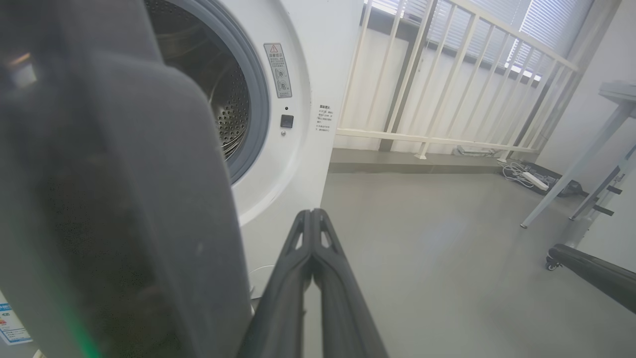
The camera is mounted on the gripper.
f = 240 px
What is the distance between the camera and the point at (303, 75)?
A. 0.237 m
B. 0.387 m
B
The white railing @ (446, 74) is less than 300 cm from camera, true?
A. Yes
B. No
A
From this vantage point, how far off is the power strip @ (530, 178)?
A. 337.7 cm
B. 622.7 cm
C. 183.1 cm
C
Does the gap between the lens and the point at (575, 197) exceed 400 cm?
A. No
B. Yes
A
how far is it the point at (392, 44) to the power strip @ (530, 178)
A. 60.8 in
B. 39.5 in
A
